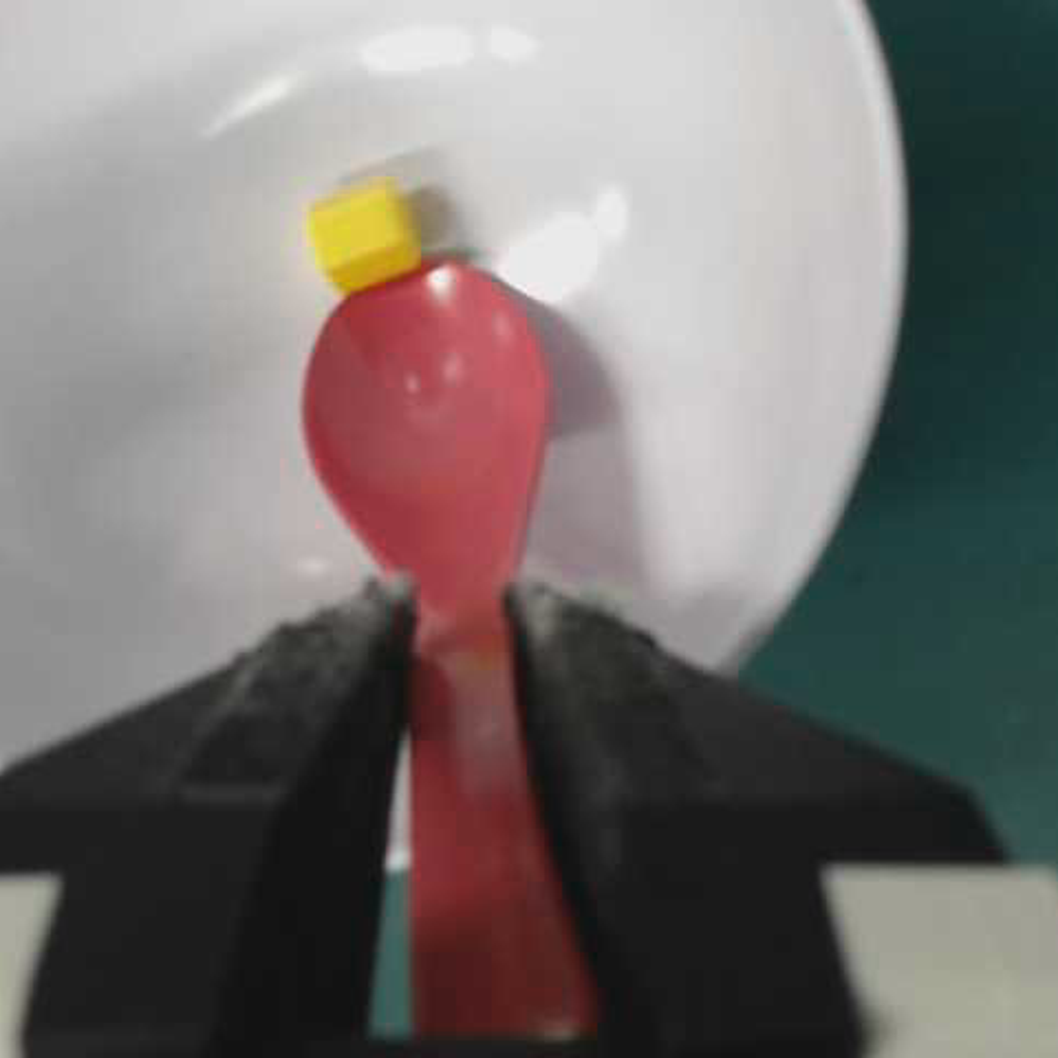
What's the depth of the bowl in this frame?
~22.5 cm.
Tell me the width of the block in the real world.
~1.6 cm.
Distance between the bowl near (54, 333) and the block near (364, 234) please
~5.2 cm.
